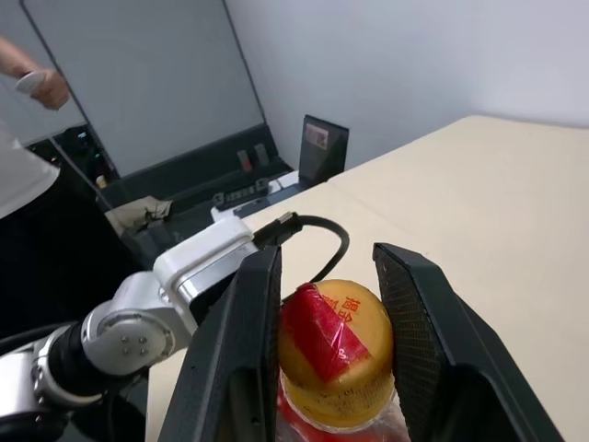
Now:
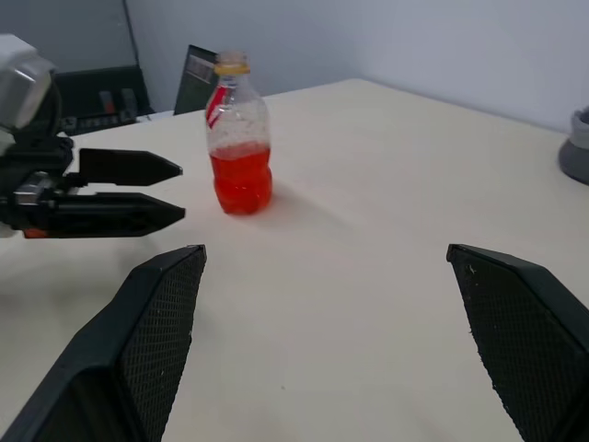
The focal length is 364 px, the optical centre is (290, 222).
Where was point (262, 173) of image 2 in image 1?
hidden
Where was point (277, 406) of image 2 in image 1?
out of view
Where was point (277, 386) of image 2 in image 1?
out of view
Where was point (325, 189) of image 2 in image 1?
[445, 266]
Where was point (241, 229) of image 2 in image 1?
hidden
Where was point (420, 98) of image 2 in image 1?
[551, 130]
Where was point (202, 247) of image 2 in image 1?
on the gripper
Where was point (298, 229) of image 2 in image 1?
hidden
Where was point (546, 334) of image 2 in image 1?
on the gripper
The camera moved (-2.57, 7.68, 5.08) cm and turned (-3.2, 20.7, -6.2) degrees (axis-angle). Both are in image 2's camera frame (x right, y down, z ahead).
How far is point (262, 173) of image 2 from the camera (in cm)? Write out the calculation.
In image 1: hidden, so can't triangulate
Estimated depth ≈ 36.7 cm
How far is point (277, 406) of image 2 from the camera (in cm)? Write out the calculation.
In image 1: out of view, so can't triangulate
Estimated depth ≈ 21.0 cm
